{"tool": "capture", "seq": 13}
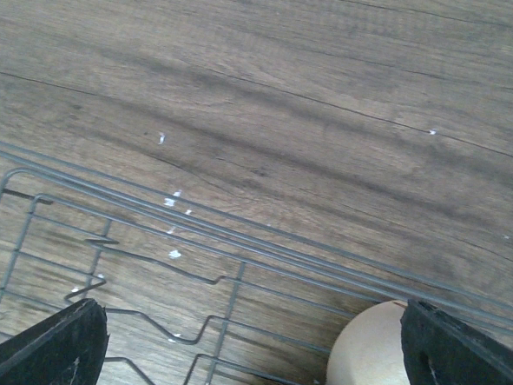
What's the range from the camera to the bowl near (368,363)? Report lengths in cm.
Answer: 20.8 centimetres
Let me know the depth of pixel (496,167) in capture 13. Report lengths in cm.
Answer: 28.8 centimetres
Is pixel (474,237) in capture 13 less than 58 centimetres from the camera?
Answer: yes
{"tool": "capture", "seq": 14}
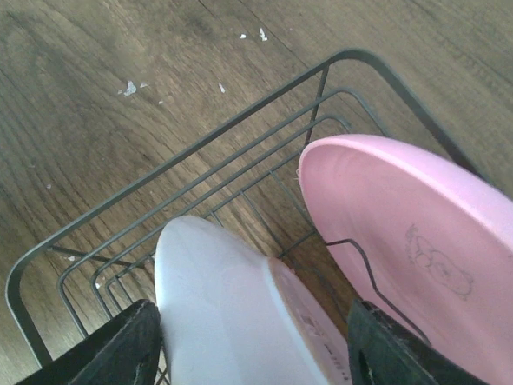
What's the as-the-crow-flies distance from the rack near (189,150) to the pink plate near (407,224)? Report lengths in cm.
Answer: 13.1 centimetres
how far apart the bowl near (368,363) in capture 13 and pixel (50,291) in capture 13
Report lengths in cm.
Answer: 24.8 centimetres
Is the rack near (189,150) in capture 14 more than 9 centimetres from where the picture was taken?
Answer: yes
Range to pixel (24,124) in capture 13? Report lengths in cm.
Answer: 28.6 centimetres
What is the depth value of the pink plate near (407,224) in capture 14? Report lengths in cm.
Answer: 19.4 centimetres
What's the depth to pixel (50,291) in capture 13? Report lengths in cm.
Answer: 27.0 centimetres
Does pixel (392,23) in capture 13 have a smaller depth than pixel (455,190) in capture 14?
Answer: no
